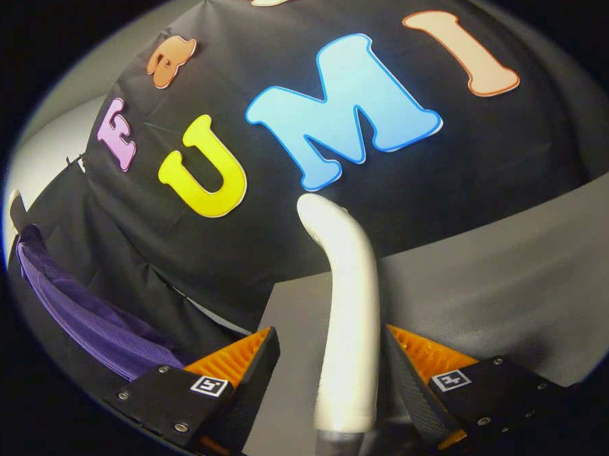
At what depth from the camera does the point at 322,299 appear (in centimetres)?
23.3

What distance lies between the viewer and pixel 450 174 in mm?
405

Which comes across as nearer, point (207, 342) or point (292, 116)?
point (292, 116)

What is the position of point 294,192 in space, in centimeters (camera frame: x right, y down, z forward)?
(-2.7, -10.2, 55.6)

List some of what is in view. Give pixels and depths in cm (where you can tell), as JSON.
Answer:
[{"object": "grey tabletop", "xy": [516, 281]}, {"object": "garment steamer", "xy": [349, 308]}, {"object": "pale wall", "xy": [53, 138]}, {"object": "purple garment", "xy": [87, 315]}, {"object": "black cloth wall", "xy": [461, 172], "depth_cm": 39.2}]

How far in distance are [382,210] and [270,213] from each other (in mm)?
298

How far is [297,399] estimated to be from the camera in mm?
145

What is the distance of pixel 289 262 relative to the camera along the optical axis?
2.319ft

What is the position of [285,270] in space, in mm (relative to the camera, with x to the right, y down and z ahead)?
(-65, 160, 728)

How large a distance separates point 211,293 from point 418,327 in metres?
0.81

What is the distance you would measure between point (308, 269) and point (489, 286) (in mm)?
603

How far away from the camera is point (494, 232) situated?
0.15 meters

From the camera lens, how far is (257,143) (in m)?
0.50

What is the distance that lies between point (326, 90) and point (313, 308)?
1.505 ft

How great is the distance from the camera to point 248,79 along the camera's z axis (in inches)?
15.76

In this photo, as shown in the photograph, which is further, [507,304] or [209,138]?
[209,138]

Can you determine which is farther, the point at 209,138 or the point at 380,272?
the point at 209,138

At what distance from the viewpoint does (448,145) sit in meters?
0.37
